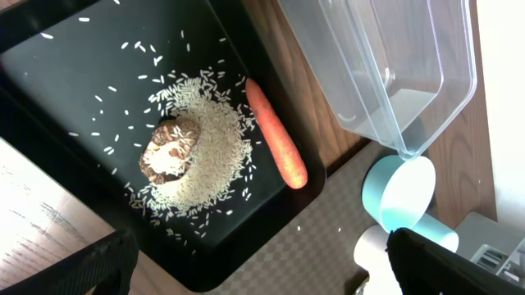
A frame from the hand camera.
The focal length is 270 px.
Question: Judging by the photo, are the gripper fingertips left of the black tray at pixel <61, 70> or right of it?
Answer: Right.

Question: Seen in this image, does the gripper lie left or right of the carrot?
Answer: Left.

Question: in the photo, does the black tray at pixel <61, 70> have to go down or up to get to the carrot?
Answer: Down.

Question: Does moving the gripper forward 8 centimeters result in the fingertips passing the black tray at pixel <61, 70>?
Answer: No.

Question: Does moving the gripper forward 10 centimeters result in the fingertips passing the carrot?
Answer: No.

